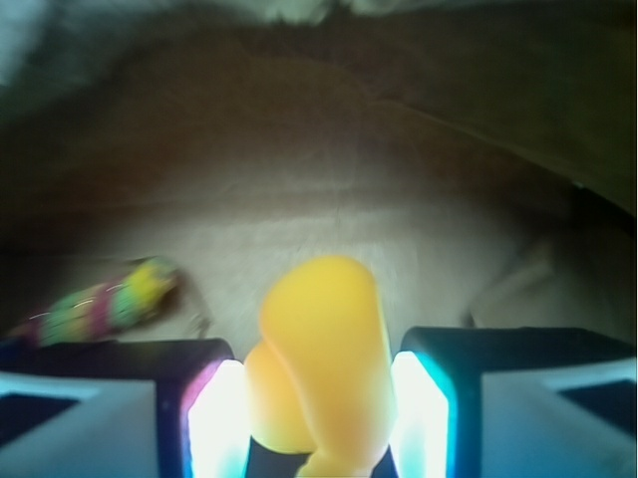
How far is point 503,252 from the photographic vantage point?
132 millimetres

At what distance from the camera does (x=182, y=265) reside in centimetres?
13.7

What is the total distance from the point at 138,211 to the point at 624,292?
0.21 meters

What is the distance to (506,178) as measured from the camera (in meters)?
0.14

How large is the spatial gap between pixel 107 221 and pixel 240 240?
0.206ft

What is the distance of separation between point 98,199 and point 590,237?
0.22m

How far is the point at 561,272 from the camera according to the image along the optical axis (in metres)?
0.13

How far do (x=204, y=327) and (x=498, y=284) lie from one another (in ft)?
0.39

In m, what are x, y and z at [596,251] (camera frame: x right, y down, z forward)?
(0.126, 0.003, 0.131)

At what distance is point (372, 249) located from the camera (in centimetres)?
13.6

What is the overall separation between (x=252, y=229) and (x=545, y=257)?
12.4 centimetres

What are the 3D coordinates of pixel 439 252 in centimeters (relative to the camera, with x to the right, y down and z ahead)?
(5.6, 0.4, 13.4)

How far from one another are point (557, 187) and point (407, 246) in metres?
0.08

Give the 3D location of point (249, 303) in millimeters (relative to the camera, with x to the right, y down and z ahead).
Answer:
(-21, 24, 131)

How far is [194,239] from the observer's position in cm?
14.1

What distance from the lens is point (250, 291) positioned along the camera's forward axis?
13.2cm

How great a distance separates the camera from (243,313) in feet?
0.43

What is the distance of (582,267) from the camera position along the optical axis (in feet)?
0.42
